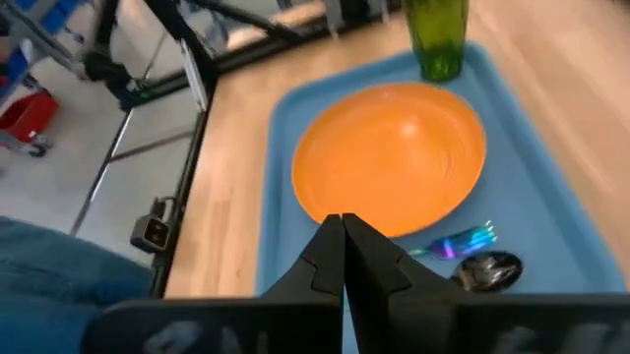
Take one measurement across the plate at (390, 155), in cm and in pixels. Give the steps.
True size ≈ 24.1 cm
Edges: (301, 138), (478, 175)
Size in pixels = √((478 - 301)² + (175 - 138)²) = 181 px
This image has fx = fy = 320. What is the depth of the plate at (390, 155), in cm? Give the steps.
Depth = focal length × true size / size in pixels = 320 × 24.1 / 181 = 42.6 cm
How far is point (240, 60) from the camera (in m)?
0.724
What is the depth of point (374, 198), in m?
0.406
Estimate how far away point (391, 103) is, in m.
0.470
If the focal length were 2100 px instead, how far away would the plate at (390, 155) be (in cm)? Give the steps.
Depth = focal length × true size / size in pixels = 2100 × 24.1 / 181 = 279.6 cm
